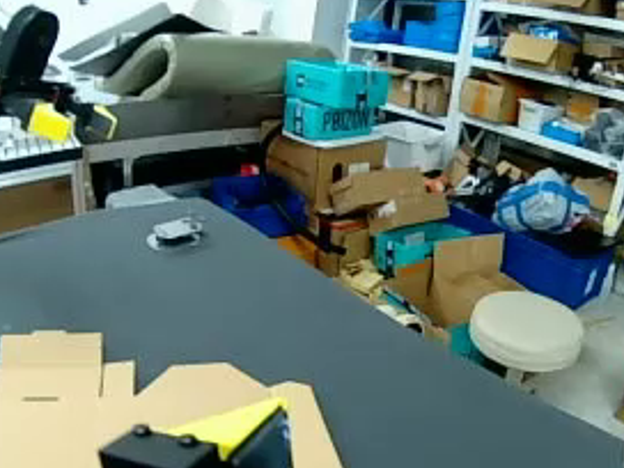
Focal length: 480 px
range to the spot at pixel x=345, y=24 ... 356 centimetres.
Euclidean the spot at pixel x=235, y=30–the spot at pixel x=170, y=5 ... 51 centimetres.
the spot at pixel x=170, y=5 distance from lens ... 296 centimetres.
the spot at pixel x=574, y=283 observed depth ... 196 centimetres.
the spot at pixel x=170, y=400 ↔ the spot at pixel x=365, y=292 distance ... 142 centimetres.
straight-line distance the spot at pixel x=611, y=450 to the spot at pixel x=345, y=24 ... 369 centimetres.
